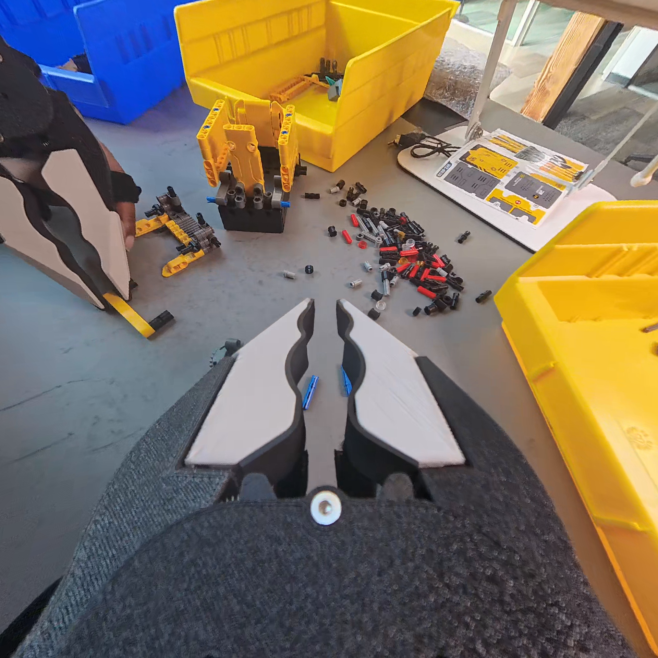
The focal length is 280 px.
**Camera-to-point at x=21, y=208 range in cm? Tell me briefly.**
Depth: 17.5cm.

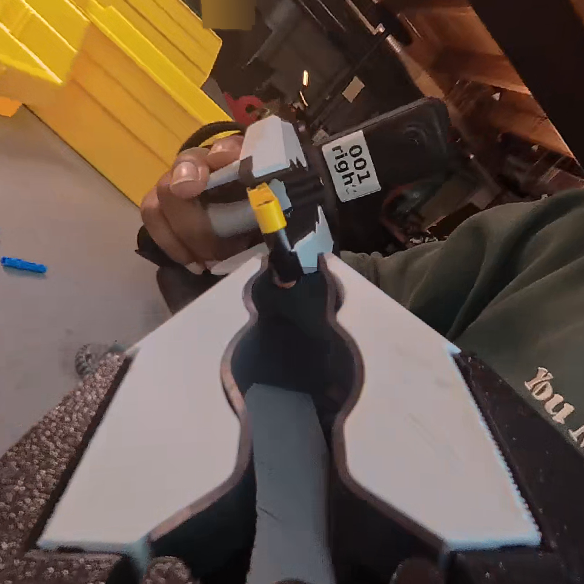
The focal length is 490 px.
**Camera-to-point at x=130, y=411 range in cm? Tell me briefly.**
Depth: 8.3cm.

